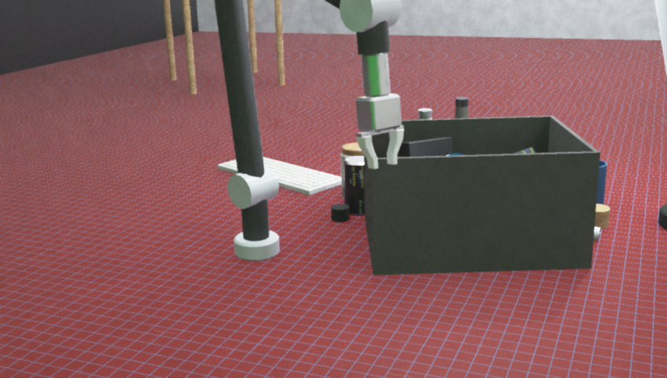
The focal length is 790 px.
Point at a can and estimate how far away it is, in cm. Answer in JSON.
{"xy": [354, 184], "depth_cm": 173.9}
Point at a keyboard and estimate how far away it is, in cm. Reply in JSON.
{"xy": [293, 176], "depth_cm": 200.7}
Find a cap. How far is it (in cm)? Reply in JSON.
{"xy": [340, 213], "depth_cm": 171.9}
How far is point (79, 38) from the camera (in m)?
4.318
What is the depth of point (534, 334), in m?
1.224
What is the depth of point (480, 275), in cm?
144.0
